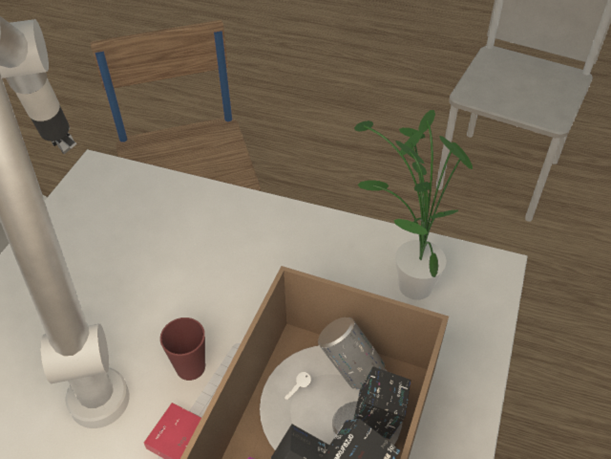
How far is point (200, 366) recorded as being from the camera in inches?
47.57

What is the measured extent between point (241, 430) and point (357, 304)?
297 mm

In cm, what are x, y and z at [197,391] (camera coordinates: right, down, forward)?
(-19.6, 29.3, 121.3)

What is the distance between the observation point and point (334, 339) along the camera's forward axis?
1.13 metres

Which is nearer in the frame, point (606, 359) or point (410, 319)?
point (410, 319)

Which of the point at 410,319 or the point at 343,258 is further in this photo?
the point at 343,258

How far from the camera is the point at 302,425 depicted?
1.16 metres

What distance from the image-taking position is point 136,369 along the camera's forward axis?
1244mm

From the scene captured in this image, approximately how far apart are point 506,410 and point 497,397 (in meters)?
1.05

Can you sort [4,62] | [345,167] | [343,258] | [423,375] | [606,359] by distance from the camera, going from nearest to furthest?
[4,62], [423,375], [343,258], [606,359], [345,167]

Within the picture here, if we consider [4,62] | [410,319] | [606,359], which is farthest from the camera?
[606,359]

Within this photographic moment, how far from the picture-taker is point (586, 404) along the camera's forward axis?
2177 mm

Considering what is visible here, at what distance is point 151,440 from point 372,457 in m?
0.41

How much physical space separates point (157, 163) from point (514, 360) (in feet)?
4.54

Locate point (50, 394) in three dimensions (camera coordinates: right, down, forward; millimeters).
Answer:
(-464, 299, 1211)

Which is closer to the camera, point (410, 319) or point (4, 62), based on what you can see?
point (4, 62)

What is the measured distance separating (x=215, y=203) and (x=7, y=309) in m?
0.49

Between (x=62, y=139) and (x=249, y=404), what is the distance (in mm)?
590

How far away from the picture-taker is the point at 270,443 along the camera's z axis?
3.690 feet

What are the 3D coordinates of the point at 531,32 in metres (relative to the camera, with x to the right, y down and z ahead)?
(0.863, -0.754, 2.589)

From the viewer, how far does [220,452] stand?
110.7 centimetres

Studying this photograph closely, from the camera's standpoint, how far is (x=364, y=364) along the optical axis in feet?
3.76

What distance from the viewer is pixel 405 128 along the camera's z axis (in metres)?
1.32
